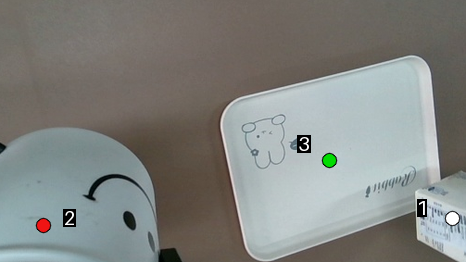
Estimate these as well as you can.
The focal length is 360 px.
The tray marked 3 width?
8.6 inches
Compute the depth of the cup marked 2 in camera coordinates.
4.3 inches
